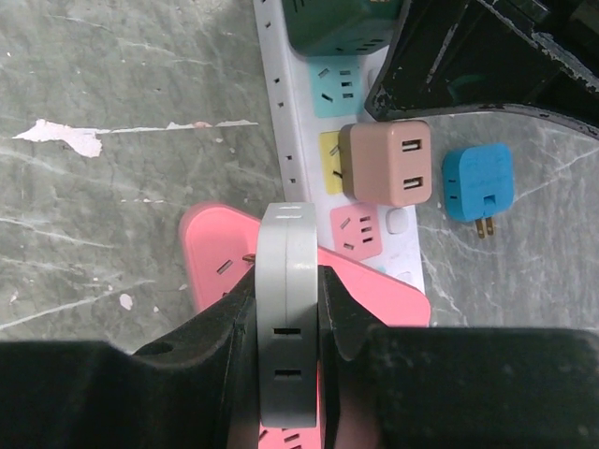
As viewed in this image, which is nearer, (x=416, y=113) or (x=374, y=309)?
(x=416, y=113)

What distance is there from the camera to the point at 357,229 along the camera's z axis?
9.27 inches

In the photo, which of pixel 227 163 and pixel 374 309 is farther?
pixel 227 163

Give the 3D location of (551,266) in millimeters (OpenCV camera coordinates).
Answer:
(250, 41, 394)

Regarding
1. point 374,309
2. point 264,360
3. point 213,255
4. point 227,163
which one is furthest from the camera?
point 227,163

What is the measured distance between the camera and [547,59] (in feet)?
0.429

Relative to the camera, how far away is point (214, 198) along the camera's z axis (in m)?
0.225

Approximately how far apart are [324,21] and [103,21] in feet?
0.345

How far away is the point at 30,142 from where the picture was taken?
18.3 cm

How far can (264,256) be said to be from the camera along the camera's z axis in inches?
4.24

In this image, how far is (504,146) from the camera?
1.049ft

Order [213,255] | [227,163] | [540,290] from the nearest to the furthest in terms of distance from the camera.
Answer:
[213,255]
[227,163]
[540,290]

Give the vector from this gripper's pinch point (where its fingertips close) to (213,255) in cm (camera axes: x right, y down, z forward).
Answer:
(-3.5, -0.5, 2.6)

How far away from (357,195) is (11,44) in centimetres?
17.2

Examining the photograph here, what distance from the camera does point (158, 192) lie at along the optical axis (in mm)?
211

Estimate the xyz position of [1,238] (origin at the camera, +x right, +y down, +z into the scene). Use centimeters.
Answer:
(-13.1, 0.6, 18.0)

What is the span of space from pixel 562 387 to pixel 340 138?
0.653ft

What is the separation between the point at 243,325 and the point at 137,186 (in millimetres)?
135

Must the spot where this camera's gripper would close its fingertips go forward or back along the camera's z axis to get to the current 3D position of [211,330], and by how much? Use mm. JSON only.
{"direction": "back", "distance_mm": 63}

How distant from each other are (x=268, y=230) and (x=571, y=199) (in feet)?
1.345

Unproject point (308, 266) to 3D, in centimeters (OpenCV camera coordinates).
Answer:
(0.2, 1.1, 10.7)

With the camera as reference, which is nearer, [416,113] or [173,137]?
[416,113]

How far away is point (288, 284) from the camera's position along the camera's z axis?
4.18 inches

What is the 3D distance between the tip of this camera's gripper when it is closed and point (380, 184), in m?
0.073

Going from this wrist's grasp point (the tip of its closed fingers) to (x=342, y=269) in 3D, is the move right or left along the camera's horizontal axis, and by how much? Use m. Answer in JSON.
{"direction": "right", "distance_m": 0.022}

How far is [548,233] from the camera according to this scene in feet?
1.272
